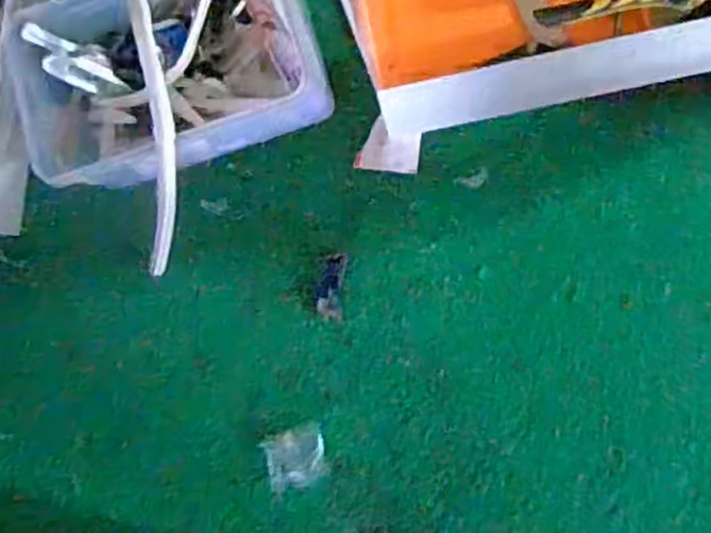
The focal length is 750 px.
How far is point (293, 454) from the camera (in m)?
0.614
